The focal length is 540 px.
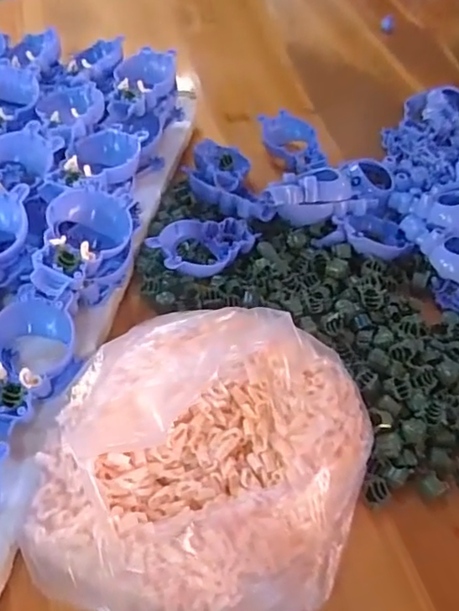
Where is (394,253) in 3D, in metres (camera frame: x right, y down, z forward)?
(0.149, -0.047, 0.484)

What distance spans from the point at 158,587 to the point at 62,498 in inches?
3.02

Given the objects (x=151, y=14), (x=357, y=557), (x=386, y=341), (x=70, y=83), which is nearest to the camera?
(x=357, y=557)

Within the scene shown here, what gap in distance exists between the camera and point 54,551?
11.53 inches

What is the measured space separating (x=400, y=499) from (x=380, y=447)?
1.46 inches

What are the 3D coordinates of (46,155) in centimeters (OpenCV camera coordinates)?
(-15.0, -12.3, 44.7)

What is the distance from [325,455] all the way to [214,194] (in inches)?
10.78

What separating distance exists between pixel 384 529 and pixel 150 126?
1.374 ft

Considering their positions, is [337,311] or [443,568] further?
[337,311]

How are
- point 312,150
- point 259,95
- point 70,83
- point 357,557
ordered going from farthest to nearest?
point 259,95 > point 312,150 > point 70,83 > point 357,557

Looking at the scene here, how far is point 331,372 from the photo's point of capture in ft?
1.230

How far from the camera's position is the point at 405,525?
35.1 centimetres

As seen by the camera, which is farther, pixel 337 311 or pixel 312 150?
pixel 312 150

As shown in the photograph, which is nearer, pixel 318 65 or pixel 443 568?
pixel 443 568

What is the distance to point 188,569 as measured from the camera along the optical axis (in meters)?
0.302

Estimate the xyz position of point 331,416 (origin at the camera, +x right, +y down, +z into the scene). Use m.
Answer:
(0.067, 0.073, 0.354)

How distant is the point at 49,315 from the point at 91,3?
0.697m

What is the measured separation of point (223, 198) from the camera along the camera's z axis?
1.662ft

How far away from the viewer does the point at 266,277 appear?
1.513ft

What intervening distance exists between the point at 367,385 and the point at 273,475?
3.95 inches

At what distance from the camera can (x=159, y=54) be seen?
56.7 cm

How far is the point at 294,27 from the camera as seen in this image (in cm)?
84.5

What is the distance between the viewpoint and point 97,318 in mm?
421
